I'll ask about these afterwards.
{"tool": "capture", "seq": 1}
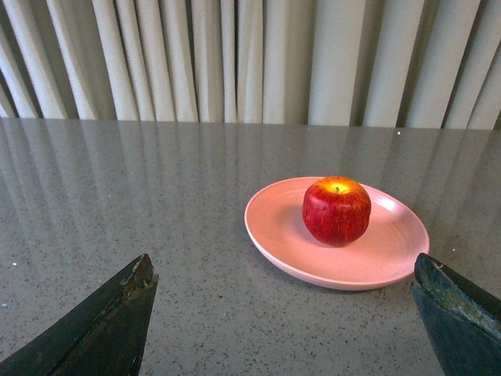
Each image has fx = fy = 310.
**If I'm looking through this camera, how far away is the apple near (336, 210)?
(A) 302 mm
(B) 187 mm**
(A) 302 mm

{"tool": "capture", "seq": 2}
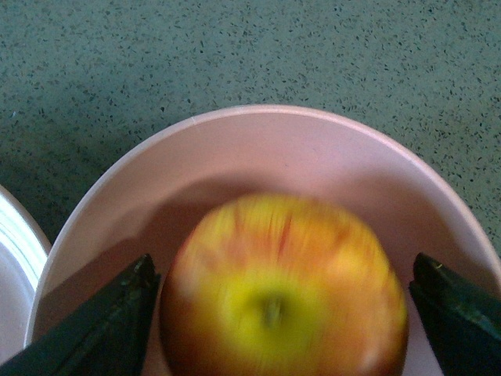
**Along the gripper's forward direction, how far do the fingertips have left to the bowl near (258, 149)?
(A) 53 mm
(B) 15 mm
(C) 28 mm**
(C) 28 mm

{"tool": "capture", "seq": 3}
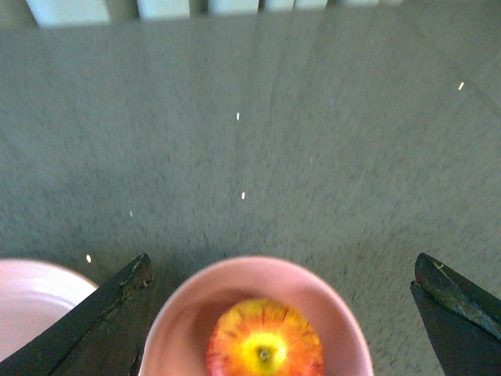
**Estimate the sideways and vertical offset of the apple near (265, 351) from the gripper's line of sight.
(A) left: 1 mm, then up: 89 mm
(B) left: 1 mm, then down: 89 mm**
(B) left: 1 mm, then down: 89 mm

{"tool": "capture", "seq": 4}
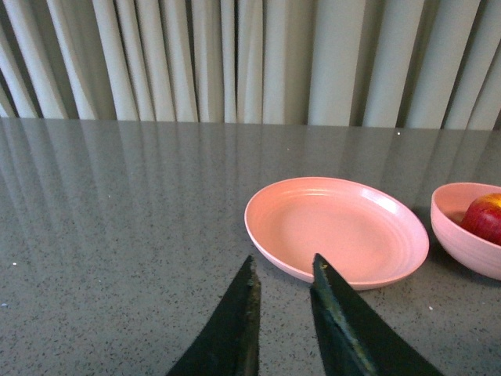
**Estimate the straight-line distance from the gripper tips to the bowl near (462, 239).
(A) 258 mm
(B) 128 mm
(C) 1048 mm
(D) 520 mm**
(A) 258 mm

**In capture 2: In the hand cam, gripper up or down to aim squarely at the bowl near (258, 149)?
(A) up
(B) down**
(A) up

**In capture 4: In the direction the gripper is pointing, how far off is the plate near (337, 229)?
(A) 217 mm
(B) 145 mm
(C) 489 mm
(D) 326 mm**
(A) 217 mm

